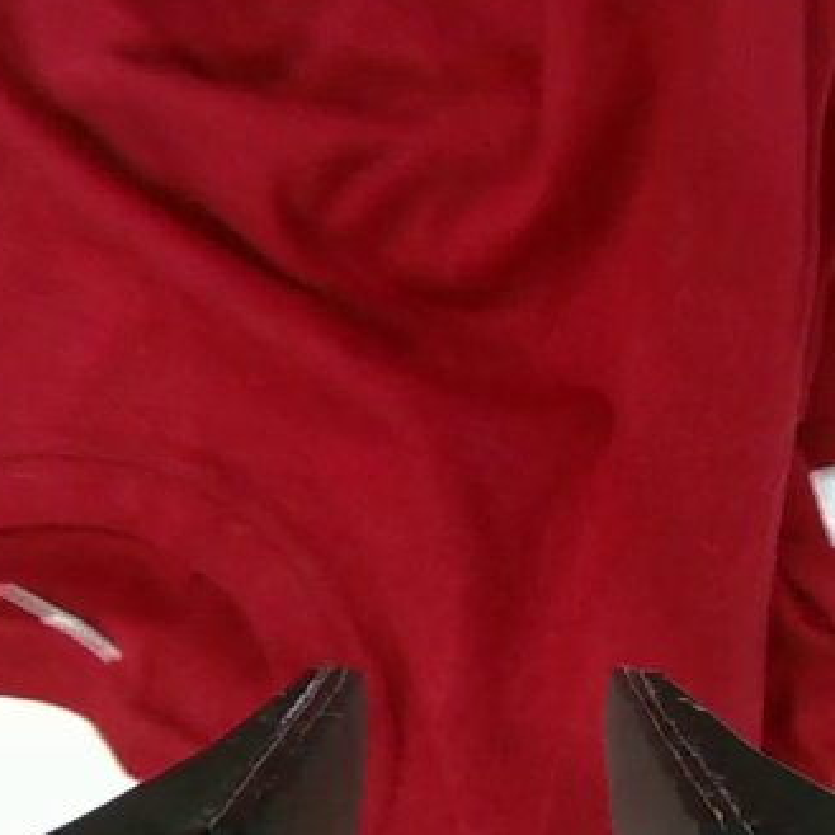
Question: Do you know how far the fingertips are from the t-shirt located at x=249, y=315?
Answer: The fingertips are 118 mm from the t-shirt.

